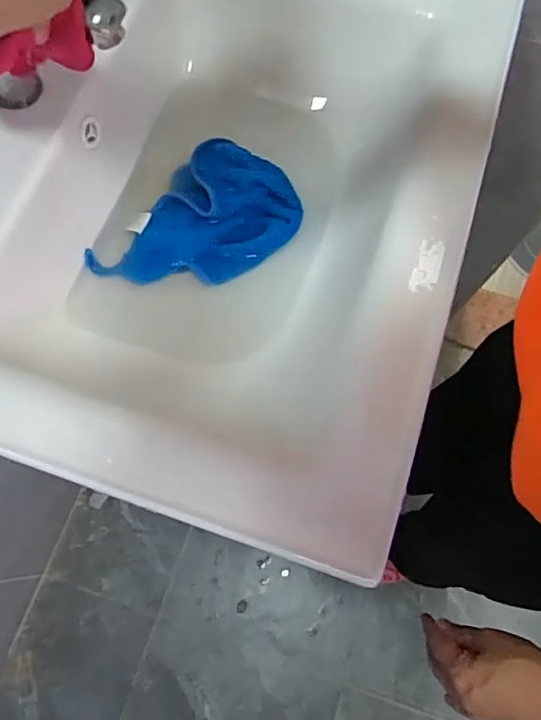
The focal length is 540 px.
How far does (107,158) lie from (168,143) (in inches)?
2.86

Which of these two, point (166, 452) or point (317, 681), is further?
point (317, 681)

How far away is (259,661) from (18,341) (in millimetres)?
921

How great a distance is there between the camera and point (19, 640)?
41.89 inches

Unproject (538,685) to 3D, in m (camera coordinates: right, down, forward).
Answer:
(0.193, 0.235, 0.391)

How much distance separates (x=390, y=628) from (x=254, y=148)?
3.181ft

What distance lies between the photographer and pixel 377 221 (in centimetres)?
53.7

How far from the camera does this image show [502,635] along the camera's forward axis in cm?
42.9

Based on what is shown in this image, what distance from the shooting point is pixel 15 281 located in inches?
19.02

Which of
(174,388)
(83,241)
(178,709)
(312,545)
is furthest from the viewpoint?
(178,709)

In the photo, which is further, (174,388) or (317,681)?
(317,681)

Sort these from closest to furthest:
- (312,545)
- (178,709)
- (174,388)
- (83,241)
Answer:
(312,545) < (174,388) < (83,241) < (178,709)

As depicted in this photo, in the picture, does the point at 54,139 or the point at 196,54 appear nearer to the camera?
the point at 54,139

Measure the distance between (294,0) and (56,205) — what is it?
0.328 metres

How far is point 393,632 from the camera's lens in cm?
109.7

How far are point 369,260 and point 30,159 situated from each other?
0.335 metres

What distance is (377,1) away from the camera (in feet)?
1.833

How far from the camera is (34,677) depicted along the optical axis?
104.8cm

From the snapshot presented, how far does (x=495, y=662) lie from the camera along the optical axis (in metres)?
0.412

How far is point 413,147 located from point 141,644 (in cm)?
103.6

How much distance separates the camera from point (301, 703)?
1.067 meters

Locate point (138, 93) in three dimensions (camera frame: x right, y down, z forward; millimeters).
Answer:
(-139, -283, 574)

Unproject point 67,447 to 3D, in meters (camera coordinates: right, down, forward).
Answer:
(-0.147, 0.063, 0.391)
